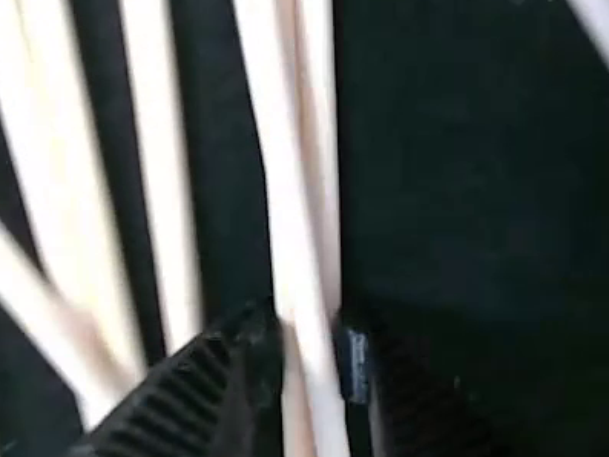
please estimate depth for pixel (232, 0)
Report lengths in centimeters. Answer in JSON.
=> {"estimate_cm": 10.2}
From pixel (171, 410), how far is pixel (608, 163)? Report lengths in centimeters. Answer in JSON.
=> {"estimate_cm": 7.9}
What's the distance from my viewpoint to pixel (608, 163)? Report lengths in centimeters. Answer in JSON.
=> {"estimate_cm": 11.2}
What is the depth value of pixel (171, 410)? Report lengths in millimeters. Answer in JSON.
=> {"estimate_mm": 100}
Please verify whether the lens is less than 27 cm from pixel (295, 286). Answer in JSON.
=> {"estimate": true}
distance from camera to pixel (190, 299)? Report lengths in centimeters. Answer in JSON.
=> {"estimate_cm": 12.1}
